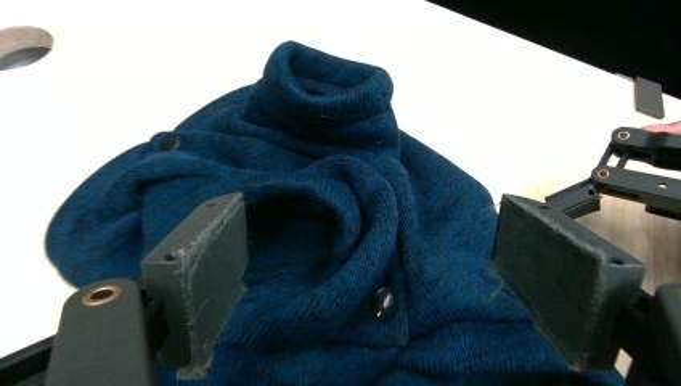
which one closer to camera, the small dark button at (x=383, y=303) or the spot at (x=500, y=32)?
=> the small dark button at (x=383, y=303)
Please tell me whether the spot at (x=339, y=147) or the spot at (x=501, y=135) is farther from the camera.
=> the spot at (x=501, y=135)
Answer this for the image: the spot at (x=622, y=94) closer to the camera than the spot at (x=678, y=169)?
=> no
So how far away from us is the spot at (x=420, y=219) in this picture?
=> 177 mm
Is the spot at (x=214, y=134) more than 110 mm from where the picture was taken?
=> yes
